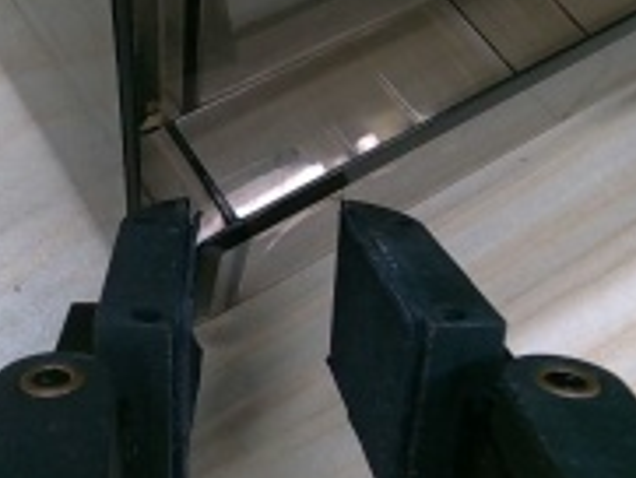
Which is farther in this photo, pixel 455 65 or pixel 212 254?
pixel 455 65

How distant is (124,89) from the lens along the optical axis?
7.8 centimetres

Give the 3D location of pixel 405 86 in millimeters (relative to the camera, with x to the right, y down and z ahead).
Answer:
(16, -29, 148)

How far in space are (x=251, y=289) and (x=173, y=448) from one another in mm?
49

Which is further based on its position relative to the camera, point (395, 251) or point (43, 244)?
point (43, 244)

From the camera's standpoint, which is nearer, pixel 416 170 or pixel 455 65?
pixel 416 170

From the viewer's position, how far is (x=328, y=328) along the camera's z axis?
5.01 inches

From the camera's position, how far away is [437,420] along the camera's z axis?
0.261 feet

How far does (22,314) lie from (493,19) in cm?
10.7

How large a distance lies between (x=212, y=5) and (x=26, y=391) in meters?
0.041

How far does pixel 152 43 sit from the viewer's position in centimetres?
7.6

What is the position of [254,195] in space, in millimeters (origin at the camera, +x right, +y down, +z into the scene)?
(-11, -7, 130)

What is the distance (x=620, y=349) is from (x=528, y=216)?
0.090 feet

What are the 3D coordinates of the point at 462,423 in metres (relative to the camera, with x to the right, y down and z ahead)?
(0.014, 0.019, 0.080)

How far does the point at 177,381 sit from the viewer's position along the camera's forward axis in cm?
7.6

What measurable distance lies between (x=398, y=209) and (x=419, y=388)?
2.08 inches

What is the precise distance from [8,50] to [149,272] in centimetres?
7.6

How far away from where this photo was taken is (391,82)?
14.8 centimetres

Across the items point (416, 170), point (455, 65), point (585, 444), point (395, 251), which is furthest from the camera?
point (455, 65)

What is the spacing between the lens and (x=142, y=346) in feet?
0.241

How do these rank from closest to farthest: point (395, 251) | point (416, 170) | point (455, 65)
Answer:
point (395, 251) < point (416, 170) < point (455, 65)

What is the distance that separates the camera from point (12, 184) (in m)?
0.127

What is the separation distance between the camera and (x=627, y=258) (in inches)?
5.66
